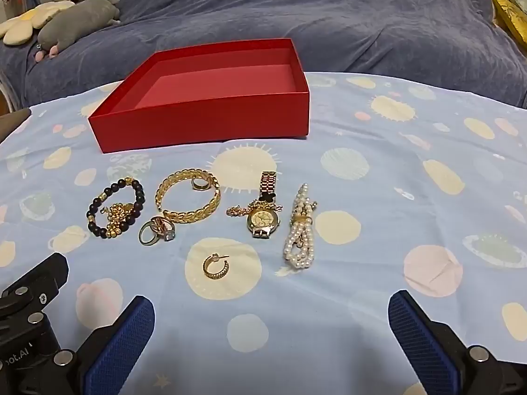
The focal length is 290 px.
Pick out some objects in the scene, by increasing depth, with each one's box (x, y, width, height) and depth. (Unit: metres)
- pearl bracelet: [283, 184, 34, 85], 0.201 m
- gold ring: [138, 216, 37, 30], 0.210 m
- gold wristwatch: [227, 172, 55, 66], 0.213 m
- black bead bracelet: [87, 177, 58, 62], 0.224 m
- gold bangle: [155, 168, 66, 55], 0.256 m
- red box: [89, 39, 220, 114], 0.381 m

